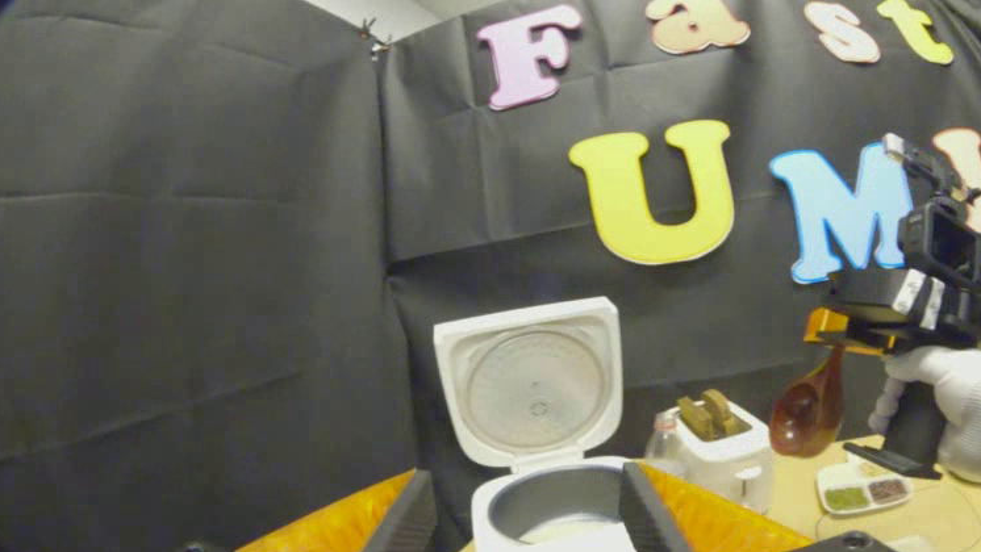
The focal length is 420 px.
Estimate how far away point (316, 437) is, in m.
0.810
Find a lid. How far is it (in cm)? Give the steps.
Pixel: (527, 360)
Edge pixels: (445, 397), (620, 371)
Apparent size = √((620 - 445)² + (397 - 371)²) = 177 px
Physical size ≈ 26.2 cm
Depth = focal length · physical size / apparent size = 420 · 26.2 / 177 = 62.2 cm
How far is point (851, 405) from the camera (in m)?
0.714
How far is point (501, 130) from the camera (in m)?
1.003
